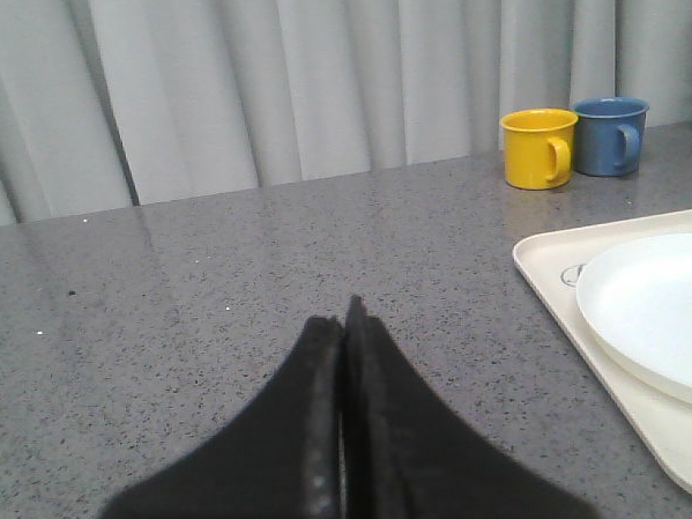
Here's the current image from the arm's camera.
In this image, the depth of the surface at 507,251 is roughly 489 millimetres.
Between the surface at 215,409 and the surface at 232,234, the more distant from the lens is the surface at 232,234.
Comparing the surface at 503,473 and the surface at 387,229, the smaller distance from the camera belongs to the surface at 503,473.
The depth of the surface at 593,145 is 591 millimetres.
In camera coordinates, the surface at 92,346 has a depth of 443 millimetres.
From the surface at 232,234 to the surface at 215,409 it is 266 millimetres.
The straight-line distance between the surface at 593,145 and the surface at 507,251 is 194 millimetres.
